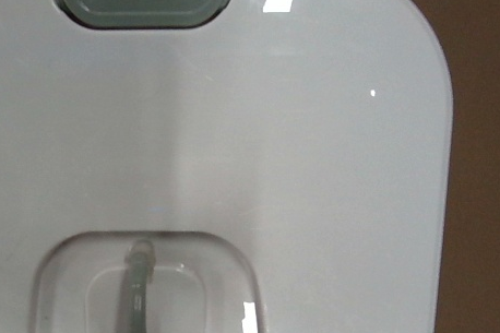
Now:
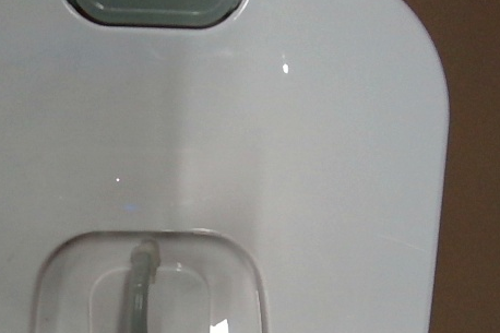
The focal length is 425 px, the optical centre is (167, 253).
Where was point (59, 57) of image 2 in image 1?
[53, 60]
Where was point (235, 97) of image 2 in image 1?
[226, 95]
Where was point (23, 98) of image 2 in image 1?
[19, 101]
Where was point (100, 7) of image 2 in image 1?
[89, 11]
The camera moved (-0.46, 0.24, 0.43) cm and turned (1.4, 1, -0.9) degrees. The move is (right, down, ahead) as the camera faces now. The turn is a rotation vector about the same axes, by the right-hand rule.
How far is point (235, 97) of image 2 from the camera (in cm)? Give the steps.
Match in image 1: (226, 95)
Lens distortion: small
Corrected for the turn = (226, 95) rotated by (-1.4, -1, 0.9) degrees = (220, 108)
Disparity in x = 220 − 235 = -15 px
Pixels from centre = 220 − 167 = 53 px
Depth = (focal length × move right − pixels from centre × move ahead) / disparity = (425 × (-0.46) − 53 × 0.43) / (-15) = (-195.5 − 22.79) / (-15) = -218.29 / (-15) = 14.6 cm
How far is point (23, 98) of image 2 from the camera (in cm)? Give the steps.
Match in image 1: (19, 101)
Lens distortion: small
Corrected for the turn = (19, 101) rotated by (-1.4, -1, 0.9) degrees = (14, 109)
Disparity in y = 109 − 98 = 11 px
Pixels from centre = 109 − 253 = -144 px
Depth = (focal length × move down − pixels from centre × move ahead) / disparity = (425 × 0.24 − (-144) × 0.43) / 11 = (102 − (-61.92)) / 11 = 163.92 / 11 = 14.9 cm
